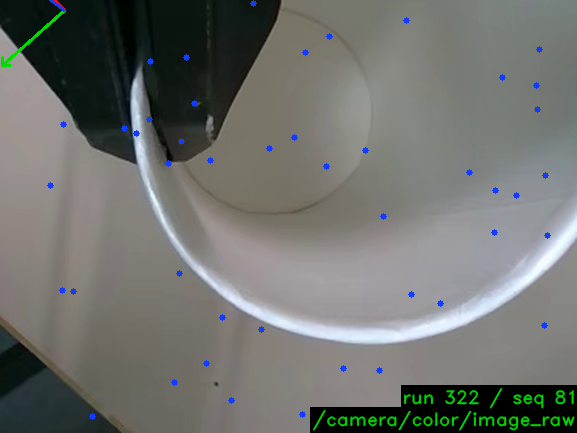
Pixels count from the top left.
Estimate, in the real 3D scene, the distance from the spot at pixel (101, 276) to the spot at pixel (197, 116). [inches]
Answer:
9.0 inches
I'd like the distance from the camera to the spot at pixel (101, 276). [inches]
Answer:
11.1 inches
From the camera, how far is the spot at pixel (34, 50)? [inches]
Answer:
2.5 inches
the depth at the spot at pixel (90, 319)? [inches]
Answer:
11.4 inches
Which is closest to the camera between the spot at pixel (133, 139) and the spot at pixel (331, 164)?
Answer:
the spot at pixel (133, 139)
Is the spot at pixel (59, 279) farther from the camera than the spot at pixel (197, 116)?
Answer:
yes
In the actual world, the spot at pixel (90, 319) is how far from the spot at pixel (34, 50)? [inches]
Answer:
9.7 inches
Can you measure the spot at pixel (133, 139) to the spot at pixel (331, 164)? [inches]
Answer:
3.0 inches
